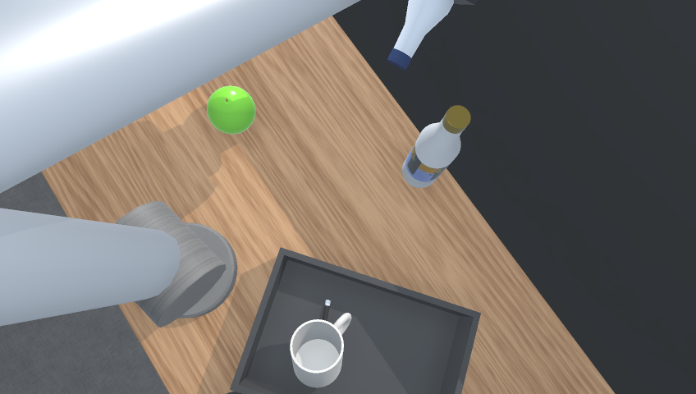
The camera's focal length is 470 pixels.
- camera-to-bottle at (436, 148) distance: 62.1 centimetres
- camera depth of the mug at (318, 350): 69.2 centimetres
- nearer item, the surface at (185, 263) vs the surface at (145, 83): the surface at (145, 83)
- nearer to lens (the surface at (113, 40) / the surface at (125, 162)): the surface at (113, 40)
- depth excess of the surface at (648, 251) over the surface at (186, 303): 16.3 centimetres
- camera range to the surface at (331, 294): 72.9 centimetres
